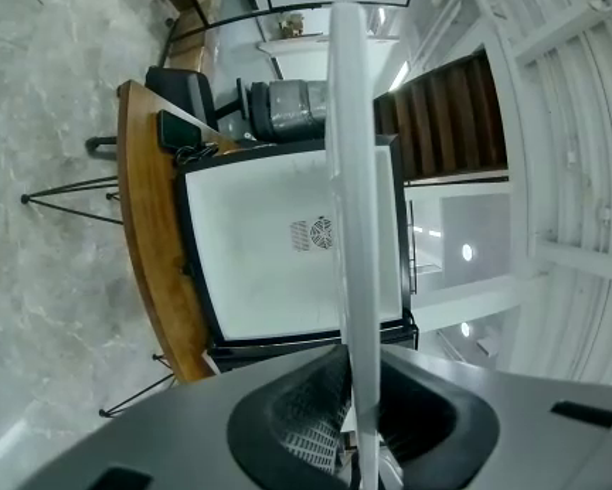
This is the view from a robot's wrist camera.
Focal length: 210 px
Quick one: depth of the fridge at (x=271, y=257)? 64.4 centimetres.
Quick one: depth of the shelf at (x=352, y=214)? 6.4 centimetres.
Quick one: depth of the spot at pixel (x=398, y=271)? 41.4 centimetres.
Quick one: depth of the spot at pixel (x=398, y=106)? 232.5 centimetres.
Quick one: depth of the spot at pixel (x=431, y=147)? 215.4 centimetres.
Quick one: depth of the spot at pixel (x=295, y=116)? 243.4 centimetres.
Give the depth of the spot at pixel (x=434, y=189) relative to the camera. 142.4 centimetres.
